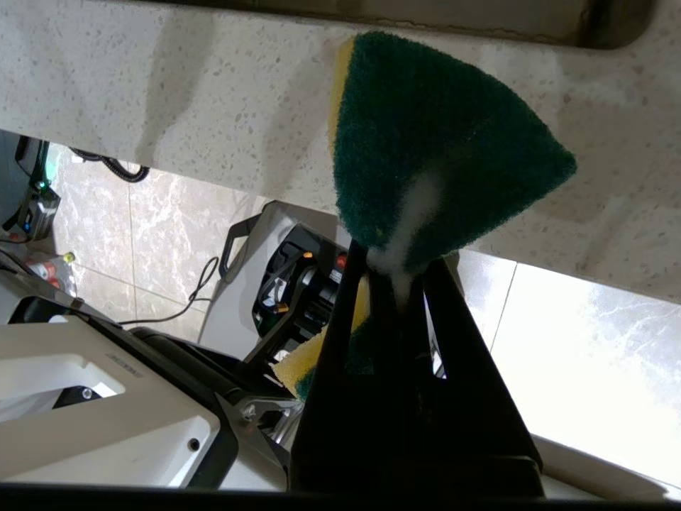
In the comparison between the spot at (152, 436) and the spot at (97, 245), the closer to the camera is the spot at (152, 436).
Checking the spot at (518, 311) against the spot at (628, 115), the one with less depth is the spot at (628, 115).
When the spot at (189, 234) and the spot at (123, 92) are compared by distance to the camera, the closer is the spot at (123, 92).
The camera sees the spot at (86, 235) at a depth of 1.634 metres.
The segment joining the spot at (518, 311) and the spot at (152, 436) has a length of 0.961 metres.
